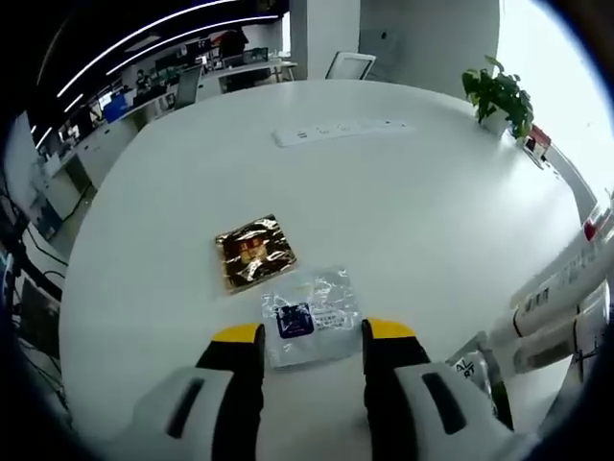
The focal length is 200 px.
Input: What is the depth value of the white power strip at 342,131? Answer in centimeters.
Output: 33.1
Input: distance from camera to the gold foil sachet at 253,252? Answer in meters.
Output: 0.173
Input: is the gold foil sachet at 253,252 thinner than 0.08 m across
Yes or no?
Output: yes
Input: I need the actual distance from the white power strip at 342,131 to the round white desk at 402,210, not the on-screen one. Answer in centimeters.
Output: 20.5
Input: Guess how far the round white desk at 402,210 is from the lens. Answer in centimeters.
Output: 20.6
